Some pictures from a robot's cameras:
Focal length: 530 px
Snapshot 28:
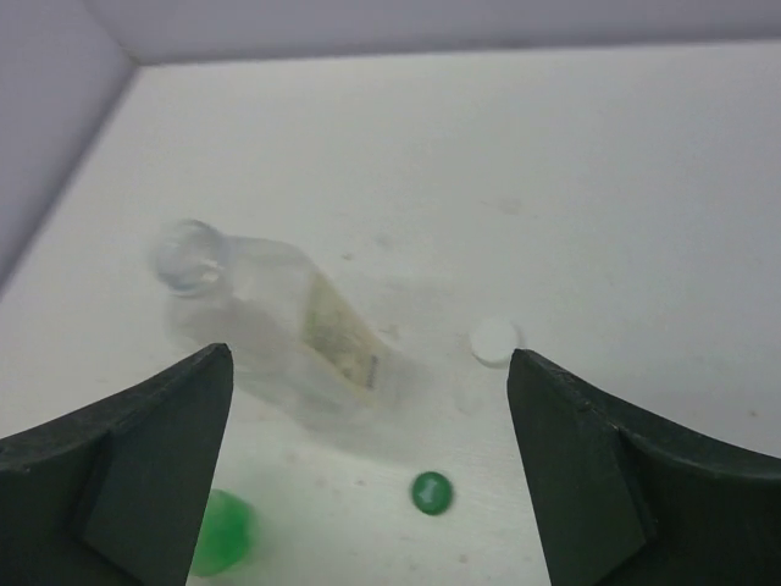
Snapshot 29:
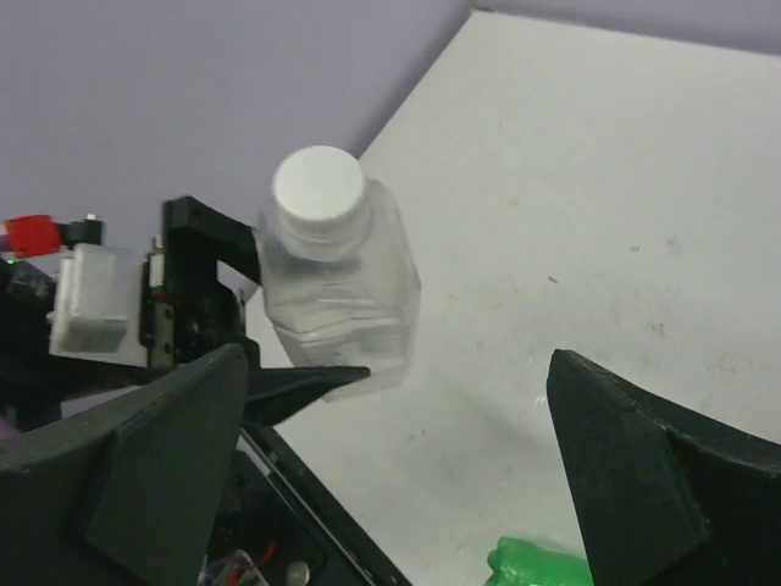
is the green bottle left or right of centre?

right

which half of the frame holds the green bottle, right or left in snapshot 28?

left

